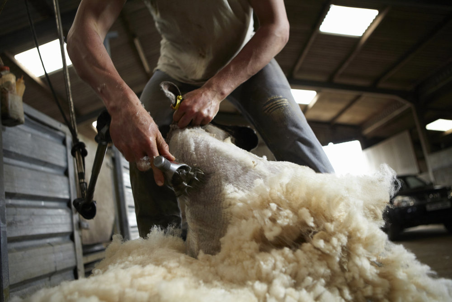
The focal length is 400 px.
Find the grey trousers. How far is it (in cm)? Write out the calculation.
Position in the image: (256, 110)
Opposite edges: (132, 182), (298, 106)
Span in pixels = √((298 − 132)² + (182 − 106)²) = 183 px
Physical span ≈ 62.0 cm
Distance from the camera = focal length × physical span ÷ span in pixels = 400 × 62.0 ÷ 183 = 135.5 cm
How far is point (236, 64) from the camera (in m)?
1.26
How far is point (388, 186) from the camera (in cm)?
103.6
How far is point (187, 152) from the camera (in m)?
1.15
